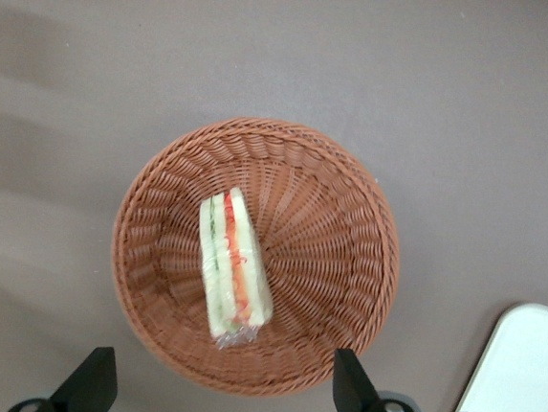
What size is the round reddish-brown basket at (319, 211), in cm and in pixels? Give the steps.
True span ~ 28.7 cm
Edges: (113, 256), (398, 256)
Span in pixels = 398 - 113 = 285 px
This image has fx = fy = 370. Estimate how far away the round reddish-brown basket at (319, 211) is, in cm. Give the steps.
Depth = focal length * true span / span in pixels = 370 * 28.7 / 285 = 37.3 cm
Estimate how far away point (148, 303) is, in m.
0.410
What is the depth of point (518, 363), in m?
0.433
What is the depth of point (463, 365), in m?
0.440
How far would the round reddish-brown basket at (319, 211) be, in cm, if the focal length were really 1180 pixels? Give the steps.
Depth = focal length * true span / span in pixels = 1180 * 28.7 / 285 = 118.8 cm
